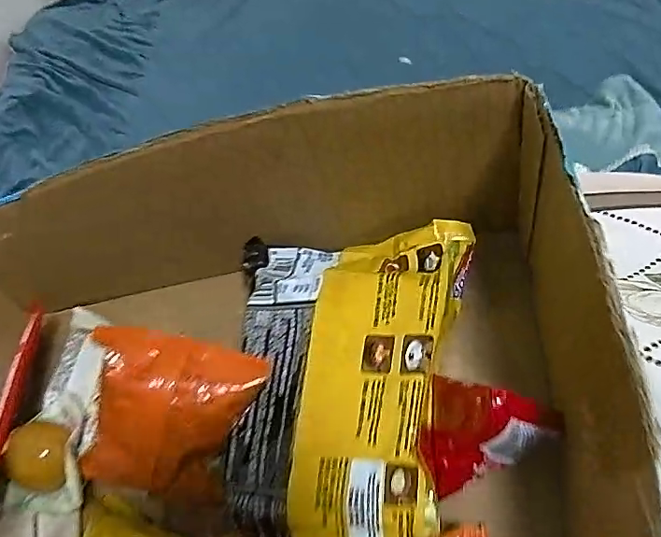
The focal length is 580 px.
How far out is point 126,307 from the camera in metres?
0.346

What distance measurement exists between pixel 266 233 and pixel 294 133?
0.241ft

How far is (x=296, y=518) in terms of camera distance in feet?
0.744

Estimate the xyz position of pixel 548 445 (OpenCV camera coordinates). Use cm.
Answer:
(10.0, 7.9, 24.3)

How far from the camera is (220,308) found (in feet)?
1.070

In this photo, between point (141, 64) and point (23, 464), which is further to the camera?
point (141, 64)

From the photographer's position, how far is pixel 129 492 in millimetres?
258

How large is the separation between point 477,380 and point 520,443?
0.053 m

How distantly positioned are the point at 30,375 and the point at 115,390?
0.454 ft

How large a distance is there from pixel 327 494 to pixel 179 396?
2.98 inches

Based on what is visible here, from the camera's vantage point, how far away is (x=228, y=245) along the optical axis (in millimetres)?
314

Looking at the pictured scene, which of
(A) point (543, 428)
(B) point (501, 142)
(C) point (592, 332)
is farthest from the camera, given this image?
(B) point (501, 142)

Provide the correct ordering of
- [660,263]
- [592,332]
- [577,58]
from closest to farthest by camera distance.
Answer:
[592,332], [660,263], [577,58]

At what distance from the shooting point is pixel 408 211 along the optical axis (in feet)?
0.958

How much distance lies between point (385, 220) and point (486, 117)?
8.2 centimetres

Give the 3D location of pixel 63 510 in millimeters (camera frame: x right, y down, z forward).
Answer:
(-142, 117, 259)

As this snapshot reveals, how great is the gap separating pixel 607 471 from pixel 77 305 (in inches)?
12.69

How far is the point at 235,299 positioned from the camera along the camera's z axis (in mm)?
327

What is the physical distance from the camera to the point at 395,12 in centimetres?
103.0

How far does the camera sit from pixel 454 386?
23.5 cm

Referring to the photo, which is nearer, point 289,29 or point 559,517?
point 559,517

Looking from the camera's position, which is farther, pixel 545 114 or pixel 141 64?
pixel 141 64

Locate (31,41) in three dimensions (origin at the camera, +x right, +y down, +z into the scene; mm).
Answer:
(-664, -542, 1105)
